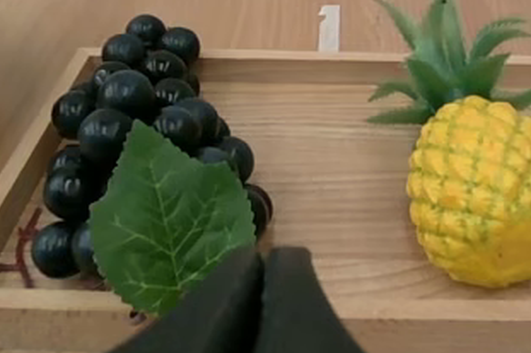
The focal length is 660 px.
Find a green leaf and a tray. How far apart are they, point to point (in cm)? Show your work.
Green leaf: pixel (171, 215), depth ≈ 21.9 cm
Tray: pixel (460, 333), depth ≈ 22.1 cm
Offset in the image plane ≈ 10.4 cm
Depth offset = 22.1 − 21.9 = 0.2 cm
Distance = √(offset in the image plane² + depth offset²) = √(10.4² + 0.2²) = 10.4 cm
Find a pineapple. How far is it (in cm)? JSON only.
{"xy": [489, 191], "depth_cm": 21.2}
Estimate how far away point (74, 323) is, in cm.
22.2
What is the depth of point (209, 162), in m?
0.226
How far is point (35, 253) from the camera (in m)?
0.232
